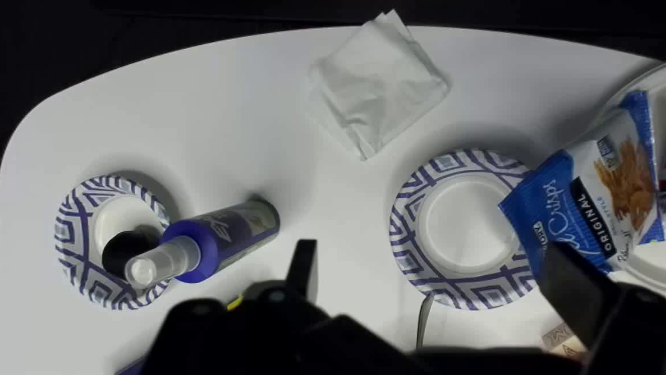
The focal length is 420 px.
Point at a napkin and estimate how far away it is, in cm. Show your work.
Position in the image: (381, 86)
Edge pixels: (323, 126), (421, 47)
Span in pixels = sqrt((421 - 323)^2 + (126 - 47)^2) = 126 px
Physical span ≈ 12.2 cm
Distance = focal length * physical span / span in pixels = 420 * 12.2 / 126 = 40.7 cm
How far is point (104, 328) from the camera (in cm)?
52.6
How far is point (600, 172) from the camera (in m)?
0.319
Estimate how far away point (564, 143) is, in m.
0.390
